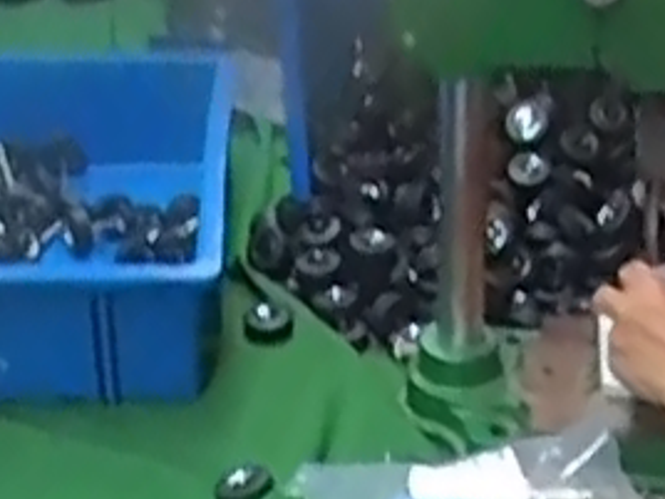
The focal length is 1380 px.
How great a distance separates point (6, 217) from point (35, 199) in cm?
3.8

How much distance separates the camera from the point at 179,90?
4.373ft

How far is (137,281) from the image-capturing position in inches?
36.18

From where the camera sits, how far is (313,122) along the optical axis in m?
1.21

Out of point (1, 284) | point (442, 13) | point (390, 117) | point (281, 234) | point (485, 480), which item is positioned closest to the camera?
point (485, 480)

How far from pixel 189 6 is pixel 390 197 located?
2.433 ft

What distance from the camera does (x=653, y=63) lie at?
0.88 meters

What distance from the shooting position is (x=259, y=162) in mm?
1356

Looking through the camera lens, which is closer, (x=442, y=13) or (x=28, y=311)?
(x=442, y=13)

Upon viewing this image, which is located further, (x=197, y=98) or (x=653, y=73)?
(x=197, y=98)

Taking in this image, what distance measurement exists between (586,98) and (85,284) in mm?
477

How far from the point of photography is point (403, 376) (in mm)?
958

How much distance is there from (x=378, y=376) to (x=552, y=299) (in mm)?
178

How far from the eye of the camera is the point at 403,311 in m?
1.06

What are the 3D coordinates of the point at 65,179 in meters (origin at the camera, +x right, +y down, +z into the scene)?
(-0.249, -0.064, 1.313)

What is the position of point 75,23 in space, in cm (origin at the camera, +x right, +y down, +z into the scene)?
(-32.8, -28.9, 181.2)

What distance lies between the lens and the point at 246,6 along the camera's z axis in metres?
1.67

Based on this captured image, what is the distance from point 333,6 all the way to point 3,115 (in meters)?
0.38

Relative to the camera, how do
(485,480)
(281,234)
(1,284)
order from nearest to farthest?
(485,480)
(1,284)
(281,234)

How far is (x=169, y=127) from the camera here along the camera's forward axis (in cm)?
132.2

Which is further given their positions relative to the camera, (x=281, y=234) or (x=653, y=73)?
(x=281, y=234)

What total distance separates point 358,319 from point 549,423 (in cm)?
22.3

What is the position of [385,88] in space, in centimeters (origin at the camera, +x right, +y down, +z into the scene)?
(4.8, -14.5, 124.8)
